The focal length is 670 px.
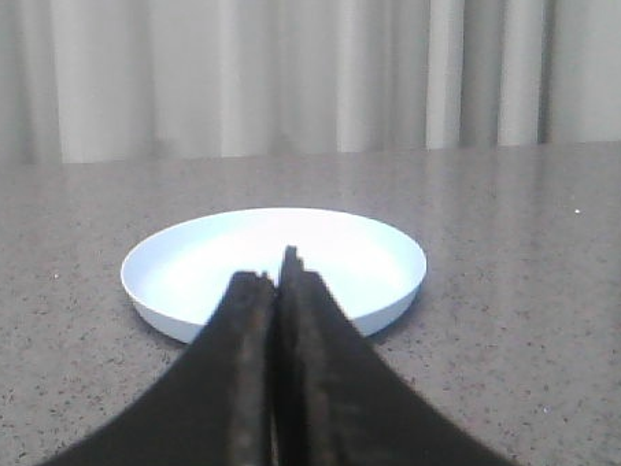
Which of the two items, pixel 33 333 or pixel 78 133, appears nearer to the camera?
pixel 33 333

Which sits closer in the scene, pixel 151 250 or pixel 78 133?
pixel 151 250

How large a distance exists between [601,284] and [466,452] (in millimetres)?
388

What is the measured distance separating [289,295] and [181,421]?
0.04 m

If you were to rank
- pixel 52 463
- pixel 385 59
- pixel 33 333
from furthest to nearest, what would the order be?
pixel 385 59 → pixel 33 333 → pixel 52 463

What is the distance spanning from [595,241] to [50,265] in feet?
1.26

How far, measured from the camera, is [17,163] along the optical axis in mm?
752

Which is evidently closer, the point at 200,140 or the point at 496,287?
the point at 496,287

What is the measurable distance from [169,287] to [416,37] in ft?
1.53

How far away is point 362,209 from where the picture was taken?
0.57 meters

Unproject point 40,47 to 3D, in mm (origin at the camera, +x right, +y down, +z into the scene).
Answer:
(-294, -202, 708)

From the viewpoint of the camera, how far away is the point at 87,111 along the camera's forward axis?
0.72 m

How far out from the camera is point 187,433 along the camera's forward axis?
2.77 inches

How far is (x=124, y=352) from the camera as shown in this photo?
352 mm

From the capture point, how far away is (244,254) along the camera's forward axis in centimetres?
47.2

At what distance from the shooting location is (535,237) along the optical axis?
0.50 m

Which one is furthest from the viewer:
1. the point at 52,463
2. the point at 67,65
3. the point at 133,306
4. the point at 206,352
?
the point at 67,65

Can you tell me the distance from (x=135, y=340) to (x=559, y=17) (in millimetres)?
646

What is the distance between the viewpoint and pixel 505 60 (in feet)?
2.53

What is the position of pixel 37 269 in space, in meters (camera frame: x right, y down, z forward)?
(-0.187, 0.025, 0.458)

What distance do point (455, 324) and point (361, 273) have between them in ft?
0.26

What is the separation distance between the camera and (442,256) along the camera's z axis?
471mm

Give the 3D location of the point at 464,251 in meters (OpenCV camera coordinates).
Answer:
(0.107, 0.012, 0.478)
